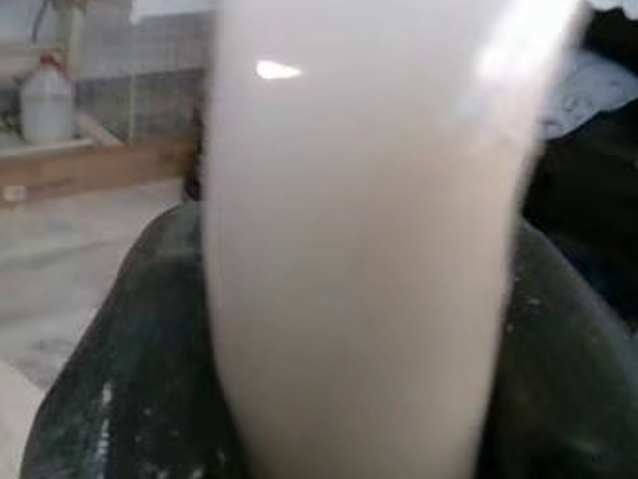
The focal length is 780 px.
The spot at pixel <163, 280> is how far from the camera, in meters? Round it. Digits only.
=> 0.06
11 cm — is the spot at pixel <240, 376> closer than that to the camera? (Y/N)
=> Y
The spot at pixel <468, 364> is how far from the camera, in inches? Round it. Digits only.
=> 2
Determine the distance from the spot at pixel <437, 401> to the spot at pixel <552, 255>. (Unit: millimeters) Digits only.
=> 18
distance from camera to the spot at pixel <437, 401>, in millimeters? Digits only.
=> 58
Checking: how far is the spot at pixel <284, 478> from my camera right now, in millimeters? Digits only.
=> 61
